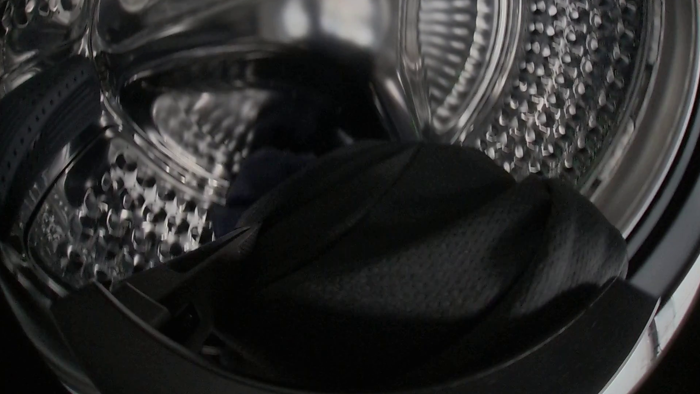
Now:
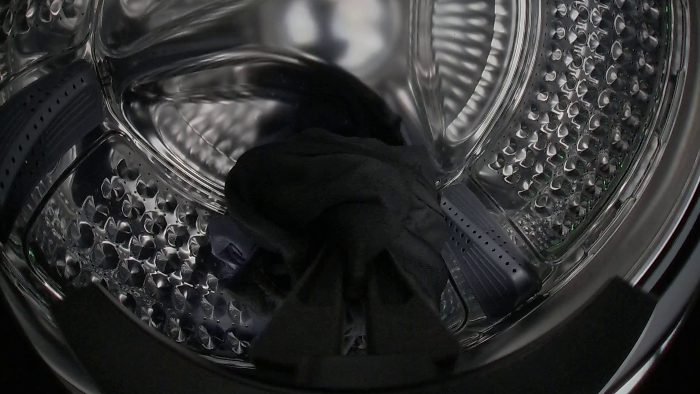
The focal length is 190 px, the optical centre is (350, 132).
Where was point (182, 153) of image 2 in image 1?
[179, 145]
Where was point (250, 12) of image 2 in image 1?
[248, 8]
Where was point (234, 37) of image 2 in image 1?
[231, 32]
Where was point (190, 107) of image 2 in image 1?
[187, 99]
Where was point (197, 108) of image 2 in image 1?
[194, 100]
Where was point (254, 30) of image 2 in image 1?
[251, 25]
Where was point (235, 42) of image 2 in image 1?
[232, 36]
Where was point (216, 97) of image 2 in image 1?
[213, 89]
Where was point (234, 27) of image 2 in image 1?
[232, 23]
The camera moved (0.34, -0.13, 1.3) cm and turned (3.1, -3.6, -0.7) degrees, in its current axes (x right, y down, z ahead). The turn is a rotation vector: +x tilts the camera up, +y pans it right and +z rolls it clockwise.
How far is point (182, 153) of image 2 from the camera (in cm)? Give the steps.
Match in image 1: (179, 145)
Lens distortion: too large to triangulate
Estimated depth ≈ 16.2 cm
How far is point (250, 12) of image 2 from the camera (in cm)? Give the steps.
Match in image 1: (248, 8)
Lens distortion: too large to triangulate
Estimated depth ≈ 10.5 cm
